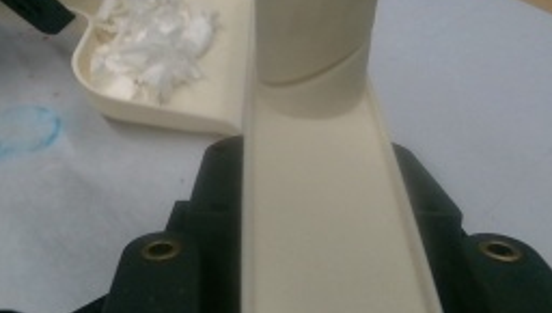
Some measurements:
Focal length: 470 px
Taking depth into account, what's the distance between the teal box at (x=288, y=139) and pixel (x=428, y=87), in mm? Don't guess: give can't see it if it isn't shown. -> can't see it
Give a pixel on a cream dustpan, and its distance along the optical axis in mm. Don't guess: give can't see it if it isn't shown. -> (x=167, y=42), 306 mm
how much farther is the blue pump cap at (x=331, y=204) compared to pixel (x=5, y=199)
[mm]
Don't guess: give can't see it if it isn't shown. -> can't see it
